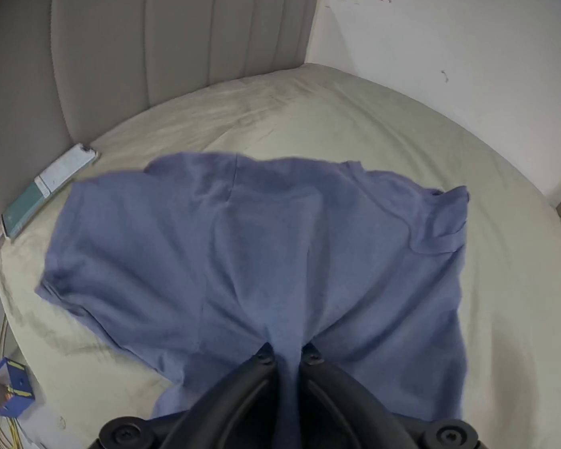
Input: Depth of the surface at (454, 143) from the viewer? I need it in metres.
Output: It's roughly 0.483 m from the lens.
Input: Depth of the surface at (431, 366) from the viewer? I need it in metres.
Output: It's roughly 0.122 m from the lens.
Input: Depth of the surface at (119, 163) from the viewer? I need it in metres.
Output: It's roughly 0.229 m from the lens.
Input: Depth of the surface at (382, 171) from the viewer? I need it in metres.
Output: It's roughly 0.282 m from the lens.
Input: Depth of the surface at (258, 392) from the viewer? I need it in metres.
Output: It's roughly 0.065 m from the lens.
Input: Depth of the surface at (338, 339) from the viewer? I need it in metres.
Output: It's roughly 0.126 m from the lens.
